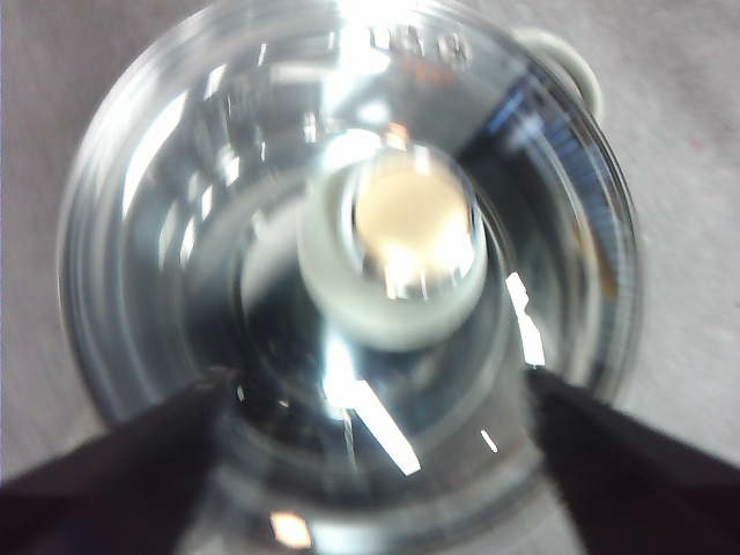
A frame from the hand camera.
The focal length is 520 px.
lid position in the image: (x=184, y=231)
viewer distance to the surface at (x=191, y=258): 25.1cm.
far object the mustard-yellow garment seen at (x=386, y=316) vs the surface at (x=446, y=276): No mustard-yellow garment visible.
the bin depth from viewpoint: Not visible.
